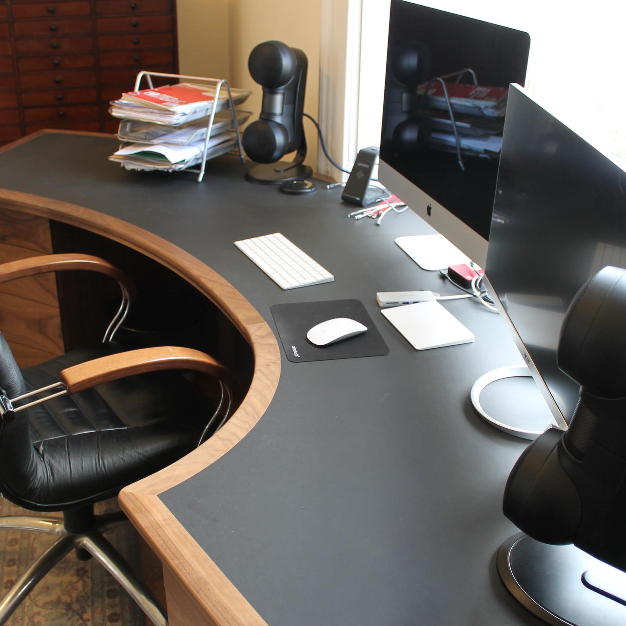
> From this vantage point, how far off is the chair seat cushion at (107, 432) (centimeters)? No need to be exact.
212 centimeters
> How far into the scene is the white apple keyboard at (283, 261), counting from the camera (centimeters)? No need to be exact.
225 centimeters
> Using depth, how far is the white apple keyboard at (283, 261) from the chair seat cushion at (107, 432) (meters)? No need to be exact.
0.53 meters
